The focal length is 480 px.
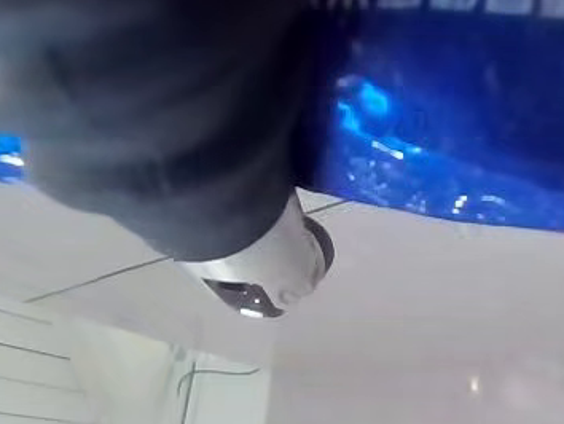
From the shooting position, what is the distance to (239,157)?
0.287ft

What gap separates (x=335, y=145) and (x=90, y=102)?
52 millimetres

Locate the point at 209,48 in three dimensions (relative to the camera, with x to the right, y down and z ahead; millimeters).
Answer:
(-11, -24, 72)

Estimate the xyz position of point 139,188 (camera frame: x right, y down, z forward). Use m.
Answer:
(-0.026, -0.004, 0.088)

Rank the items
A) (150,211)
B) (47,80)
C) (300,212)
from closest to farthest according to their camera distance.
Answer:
1. (47,80)
2. (150,211)
3. (300,212)

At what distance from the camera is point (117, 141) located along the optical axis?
0.080m

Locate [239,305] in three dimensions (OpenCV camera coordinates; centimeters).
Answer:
(-1.4, 3.2, 16.3)

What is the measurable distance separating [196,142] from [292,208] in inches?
1.55

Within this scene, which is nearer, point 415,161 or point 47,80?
point 47,80

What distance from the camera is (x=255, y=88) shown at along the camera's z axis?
0.269ft

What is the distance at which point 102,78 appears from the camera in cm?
7.1

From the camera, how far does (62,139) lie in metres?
0.081

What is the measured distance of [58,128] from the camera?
79mm

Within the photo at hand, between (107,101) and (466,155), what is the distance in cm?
7.5

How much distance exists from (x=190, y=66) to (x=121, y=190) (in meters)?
0.029

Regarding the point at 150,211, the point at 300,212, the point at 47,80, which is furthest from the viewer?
the point at 300,212

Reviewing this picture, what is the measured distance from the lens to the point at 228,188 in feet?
0.301

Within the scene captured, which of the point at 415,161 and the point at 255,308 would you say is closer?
the point at 415,161

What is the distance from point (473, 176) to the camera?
0.101 meters

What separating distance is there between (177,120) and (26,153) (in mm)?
30

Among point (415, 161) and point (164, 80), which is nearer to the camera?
point (164, 80)

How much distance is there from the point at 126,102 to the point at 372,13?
6.3 centimetres

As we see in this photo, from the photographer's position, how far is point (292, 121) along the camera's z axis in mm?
94
